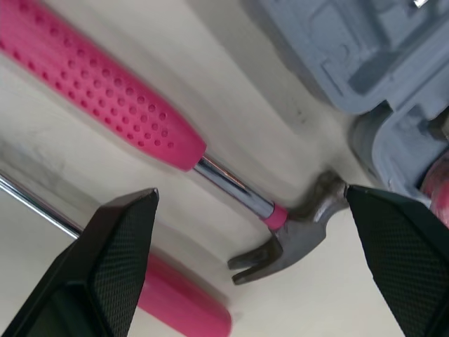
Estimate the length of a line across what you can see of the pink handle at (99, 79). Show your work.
True span: about 2.0 cm
Edges: (79, 107), (113, 61)
Span in pixels = sqrt((113 - 79)^2 + (107 - 61)^2) = 57 px
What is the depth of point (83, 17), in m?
0.091
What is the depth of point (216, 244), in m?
0.133
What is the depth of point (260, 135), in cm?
11.8
